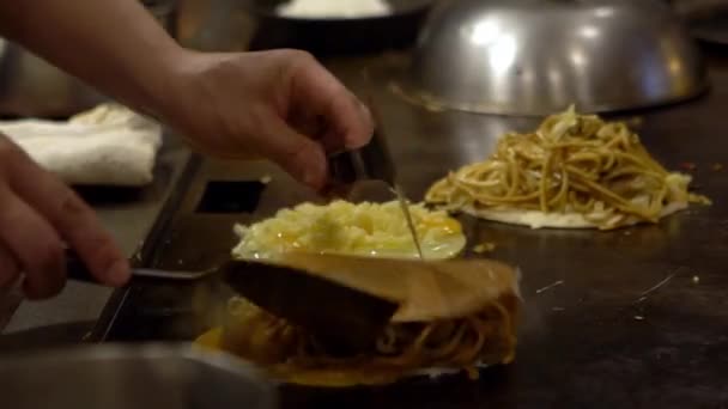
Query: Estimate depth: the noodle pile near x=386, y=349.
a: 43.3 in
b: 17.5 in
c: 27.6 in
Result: a
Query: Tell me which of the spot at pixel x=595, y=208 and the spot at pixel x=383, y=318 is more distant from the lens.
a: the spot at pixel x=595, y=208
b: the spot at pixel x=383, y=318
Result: a
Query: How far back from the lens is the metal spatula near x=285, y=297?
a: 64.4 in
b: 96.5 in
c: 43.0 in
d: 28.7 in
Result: c
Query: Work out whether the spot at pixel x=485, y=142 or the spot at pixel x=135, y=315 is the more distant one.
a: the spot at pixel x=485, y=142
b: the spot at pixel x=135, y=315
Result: a
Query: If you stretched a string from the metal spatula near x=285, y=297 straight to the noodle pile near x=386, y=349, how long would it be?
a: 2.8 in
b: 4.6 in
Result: a
